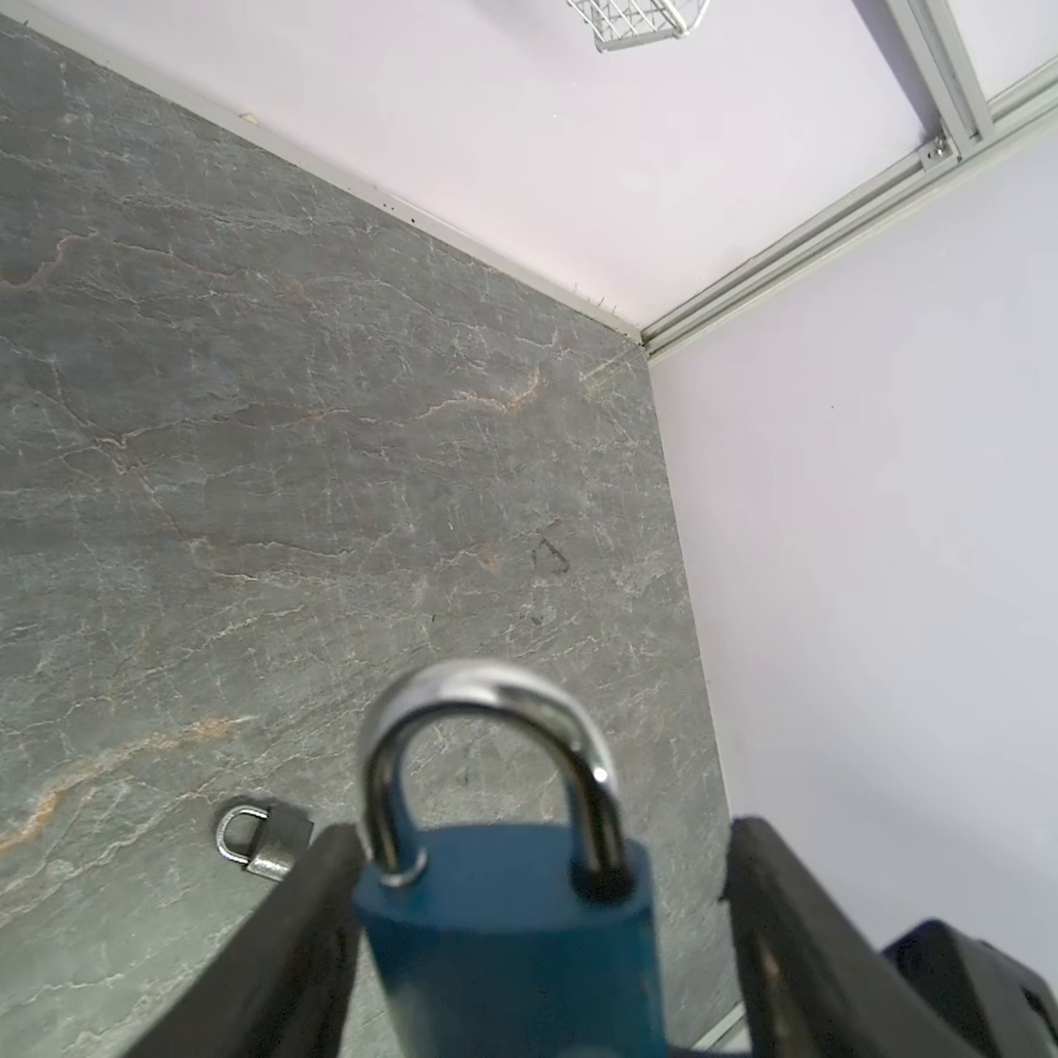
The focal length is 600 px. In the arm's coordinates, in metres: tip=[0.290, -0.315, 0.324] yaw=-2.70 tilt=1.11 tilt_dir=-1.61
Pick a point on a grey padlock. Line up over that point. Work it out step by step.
Grey padlock: pixel (281, 835)
Going straight down, the gripper lands at: (531, 864)
Gap right in the picture ≈ 0.083 m (measured parallel to the ground, though from here the point appears left of the landing spot)
Gap up in the picture ≈ 0.002 m
Picture right, in the arm's axes = (cos(yaw), sin(yaw)) = (cos(-2.70), sin(-2.70)) = (-0.904, -0.427)
Picture up, in the arm's axes = (-sin(yaw), cos(yaw)) = (0.427, -0.904)
Move = gap right × picture right + gap up × picture up = 0.083 × (-0.904, -0.427) + 0.002 × (0.427, -0.904) = (-0.074, -0.037) m
Goal = tip + move = (0.290, -0.315) + (-0.074, -0.037) = (0.216, -0.352) m
Distance to move = √((-0.074)² + (-0.037)²) = 0.083 m
Lined up already (within 0.02 m)? 0.083 ≥ 0.02, so no
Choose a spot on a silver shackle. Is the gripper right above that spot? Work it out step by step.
Silver shackle: pixel (451, 689)
Going straight down, the gripper lands at: (531, 864)
Gap right in the picture ≈ -0.026 m
Gap up in the picture ≈ 0.020 m
Picture right, in the arm's axes = (cos(yaw), sin(yaw)) = (cos(-2.70), sin(-2.70)) = (-0.904, -0.427)
Picture up, in the arm's axes = (-sin(yaw), cos(yaw)) = (0.427, -0.904)
Move = gap right × picture right + gap up × picture up = -0.026 × (-0.904, -0.427) + 0.020 × (0.427, -0.904) = (0.032, -0.007) m
Goal = tip + move = (0.290, -0.315) + (0.032, -0.007) = (0.322, -0.322) m
Distance to move = √(0.032² + (-0.007)²) = 0.033 m
Lined up (within 0.02 m)? 0.033 ≥ 0.02, so no
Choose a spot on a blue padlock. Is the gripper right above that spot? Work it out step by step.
Blue padlock: pixel (510, 912)
Going straight down, the gripper lands at: (531, 864)
Gap right in the picture ≈ -0.010 m
Gap up in the picture ≈ -0.005 m
Picture right, in the arm's axes = (cos(yaw), sin(yaw)) = (cos(-2.70), sin(-2.70)) = (-0.904, -0.427)
Picture up, in the arm's axes = (-sin(yaw), cos(yaw)) = (0.427, -0.904)
Move = gap right × picture right + gap up × picture up = -0.010 × (-0.904, -0.427) + (-0.005) × (0.427, -0.904) = (0.007, 0.009) m
Goal = tip + move = (0.290, -0.315) + (0.007, 0.009) = (0.297, -0.306) m
Distance to move = √(0.007² + 0.009²) = 0.011 m
Lined up (within 0.02 m)? 0.011 < 0.02, so yes
